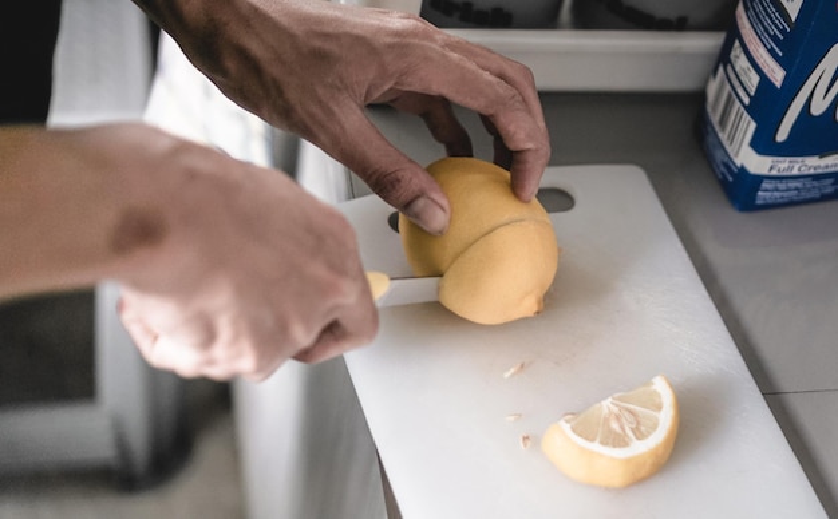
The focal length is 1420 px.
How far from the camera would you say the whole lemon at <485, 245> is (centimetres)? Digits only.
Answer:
67.7
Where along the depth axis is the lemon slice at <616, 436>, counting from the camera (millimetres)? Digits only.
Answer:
648
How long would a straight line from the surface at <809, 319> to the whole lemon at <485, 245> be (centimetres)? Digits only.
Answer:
18.6
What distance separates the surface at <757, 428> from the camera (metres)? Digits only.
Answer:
0.680
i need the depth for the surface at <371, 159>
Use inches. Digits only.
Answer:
26.3
